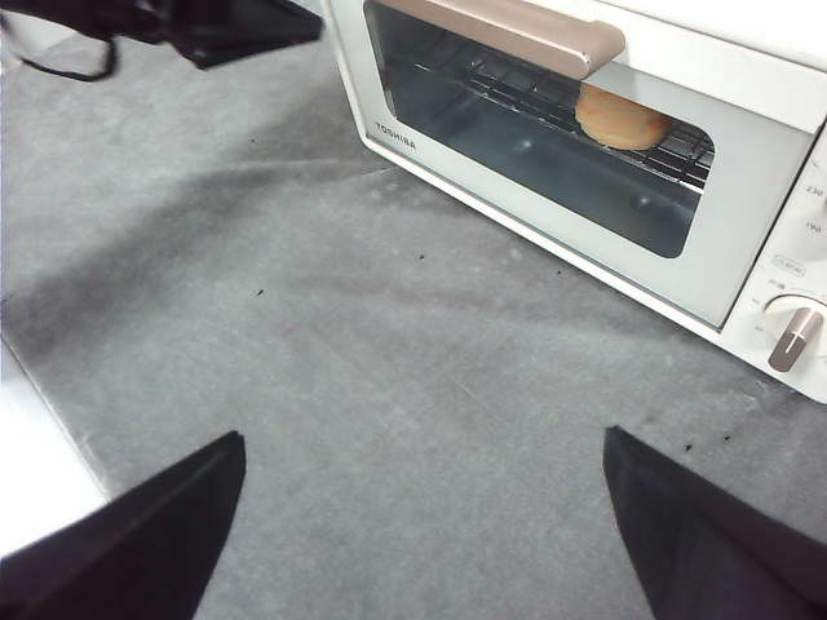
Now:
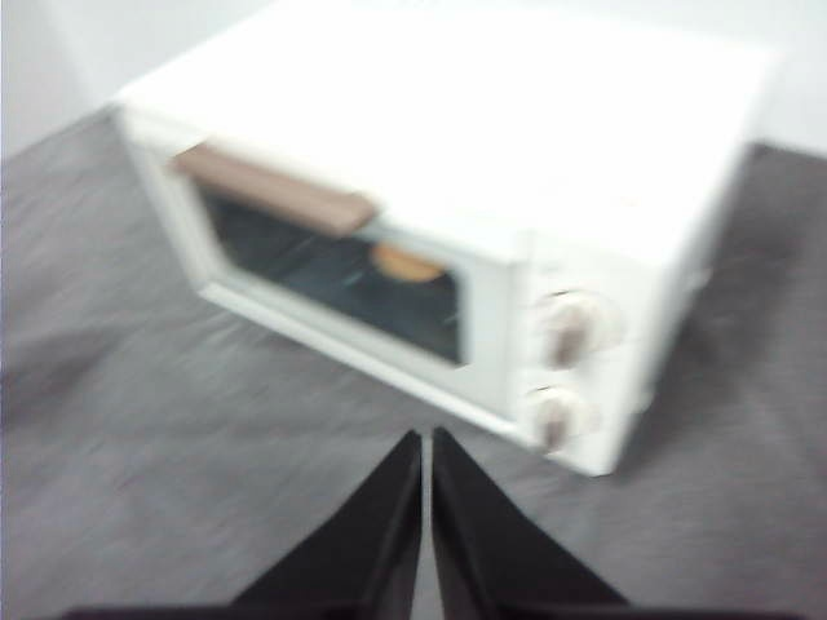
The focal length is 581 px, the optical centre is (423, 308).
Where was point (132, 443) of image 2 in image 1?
[292, 294]
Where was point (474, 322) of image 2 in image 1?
[721, 203]
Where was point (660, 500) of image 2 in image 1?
out of view
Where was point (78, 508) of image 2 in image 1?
[242, 350]
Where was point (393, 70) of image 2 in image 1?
out of view
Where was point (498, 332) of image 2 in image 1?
[753, 219]
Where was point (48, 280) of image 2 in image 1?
[204, 118]
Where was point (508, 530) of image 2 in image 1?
on the gripper
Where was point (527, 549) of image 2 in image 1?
on the gripper
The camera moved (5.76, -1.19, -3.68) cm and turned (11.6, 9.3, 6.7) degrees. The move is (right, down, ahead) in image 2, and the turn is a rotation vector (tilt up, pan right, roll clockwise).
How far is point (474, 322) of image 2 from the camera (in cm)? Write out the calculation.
Same point in image 1: (721, 203)
Lens distortion: small
Without the rotation = (721, 203) rotated by (-11.6, -9.3, -6.7) degrees = (599, 299)
Shift in x = 599 − 474 = 125 px
Pixels from centre = 599 − 423 = 176 px
Depth = (focal length × move right − pixels from centre × move ahead) ÷ shift = (581 × 5.76 − 176 × (-3.68)) ÷ 125 = (3346.56 − (-647.68)) ÷ 125 = 3994.24 ÷ 125 = 32.0 cm
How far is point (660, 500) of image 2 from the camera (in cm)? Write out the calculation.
Same point in image 1: out of view, so can't triangulate
Estimated depth ≈ 37.0 cm
